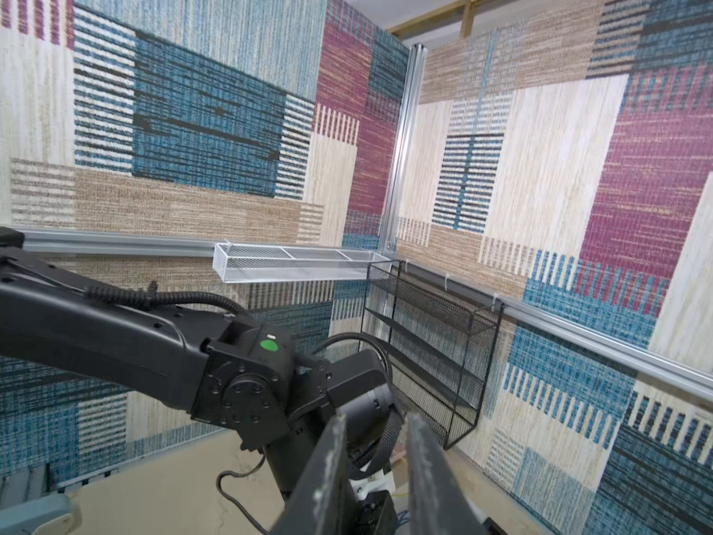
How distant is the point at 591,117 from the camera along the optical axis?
0.519 m

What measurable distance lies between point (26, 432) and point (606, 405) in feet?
3.362

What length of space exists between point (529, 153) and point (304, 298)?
0.629 m

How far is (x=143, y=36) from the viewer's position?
0.506 meters

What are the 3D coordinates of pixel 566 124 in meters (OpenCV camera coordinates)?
(0.407, -0.259, 0.552)

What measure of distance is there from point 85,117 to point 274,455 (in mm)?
559

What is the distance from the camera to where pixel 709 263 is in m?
0.417

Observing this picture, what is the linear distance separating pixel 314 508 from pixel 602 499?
75.6 centimetres

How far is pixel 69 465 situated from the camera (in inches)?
23.83

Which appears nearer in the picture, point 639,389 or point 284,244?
point 639,389

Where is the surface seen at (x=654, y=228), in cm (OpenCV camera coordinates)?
(49.3, -6.0, 46.2)

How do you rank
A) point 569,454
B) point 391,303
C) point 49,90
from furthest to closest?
point 391,303, point 569,454, point 49,90

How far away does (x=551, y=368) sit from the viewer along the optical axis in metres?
0.603

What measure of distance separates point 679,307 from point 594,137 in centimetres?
30.2

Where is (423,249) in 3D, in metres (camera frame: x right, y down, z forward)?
(0.193, -0.048, 0.844)

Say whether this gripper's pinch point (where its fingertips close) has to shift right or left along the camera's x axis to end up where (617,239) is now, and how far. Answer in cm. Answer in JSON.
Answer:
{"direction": "right", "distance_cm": 45.8}

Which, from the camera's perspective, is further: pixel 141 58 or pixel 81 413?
pixel 81 413

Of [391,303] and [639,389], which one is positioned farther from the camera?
[391,303]

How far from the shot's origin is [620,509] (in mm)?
514

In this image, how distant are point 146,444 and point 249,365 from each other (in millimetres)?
653

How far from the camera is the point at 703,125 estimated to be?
0.412 m

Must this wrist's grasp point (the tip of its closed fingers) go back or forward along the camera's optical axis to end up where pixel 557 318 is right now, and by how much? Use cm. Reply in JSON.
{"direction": "forward", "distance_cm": 45.7}

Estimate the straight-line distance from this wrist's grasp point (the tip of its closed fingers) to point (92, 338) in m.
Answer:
0.209

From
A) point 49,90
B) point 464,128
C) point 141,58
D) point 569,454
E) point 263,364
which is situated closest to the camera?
point 263,364

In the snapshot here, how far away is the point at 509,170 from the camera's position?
64.3cm

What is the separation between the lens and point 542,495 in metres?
0.612

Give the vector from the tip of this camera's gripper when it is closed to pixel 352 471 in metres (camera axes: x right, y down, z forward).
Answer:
(-0.008, 0.119, 0.173)
